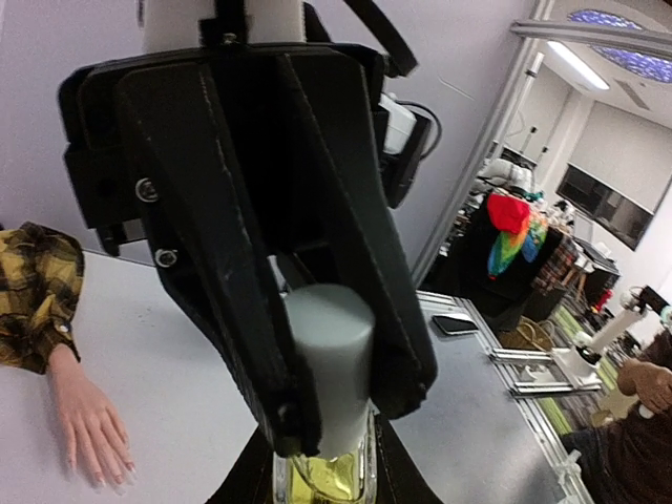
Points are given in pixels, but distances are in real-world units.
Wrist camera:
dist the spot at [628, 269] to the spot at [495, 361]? 449.5 cm.
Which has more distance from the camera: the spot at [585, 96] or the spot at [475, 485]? The spot at [585, 96].
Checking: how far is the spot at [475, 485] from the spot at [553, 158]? 553.1 cm.
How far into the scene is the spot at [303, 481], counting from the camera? 6.2 cm.
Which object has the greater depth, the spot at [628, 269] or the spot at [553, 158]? The spot at [553, 158].
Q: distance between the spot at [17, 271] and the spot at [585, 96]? 625.5 cm.
